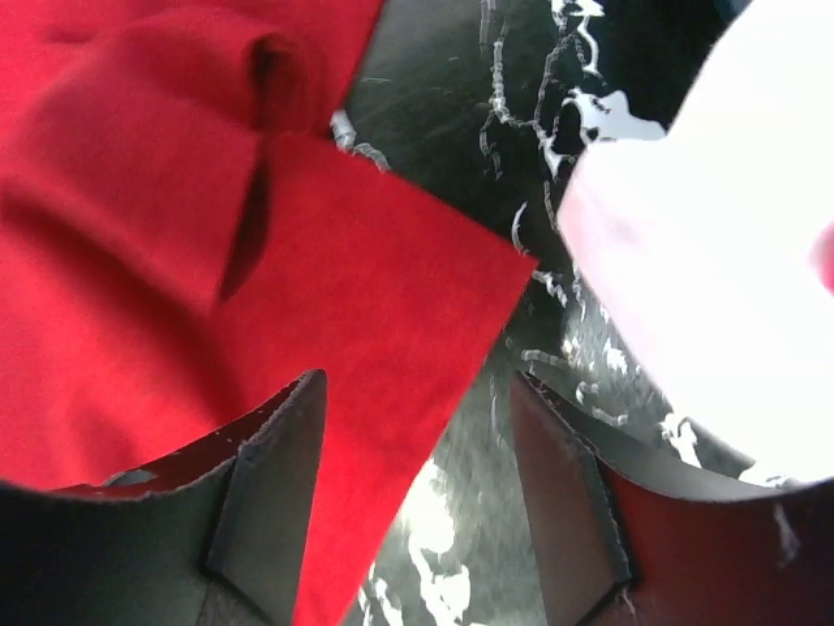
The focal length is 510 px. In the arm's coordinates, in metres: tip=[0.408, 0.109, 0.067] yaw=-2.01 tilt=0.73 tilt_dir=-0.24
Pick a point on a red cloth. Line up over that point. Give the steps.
Red cloth: pixel (137, 131)
Where the gripper would land: (442, 346)
Error right in the picture ≈ -0.095 m
Error up in the picture ≈ 0.078 m
Picture right, in the arm's axes = (cos(yaw), sin(yaw)) = (cos(-2.01), sin(-2.01)) = (-0.425, -0.905)
Picture up, in the arm's axes = (-sin(yaw), cos(yaw)) = (0.905, -0.425)
Move = error right × picture right + error up × picture up = -0.095 × (-0.425, -0.905) + 0.078 × (0.905, -0.425) = (0.111, 0.053) m
Goal = tip + move = (0.408, 0.109) + (0.111, 0.053) = (0.519, 0.162) m
Distance to move = √(0.111² + 0.053²) = 0.123 m
Lined up before moving (within 0.02 m)? 0.123 ≥ 0.02, so no
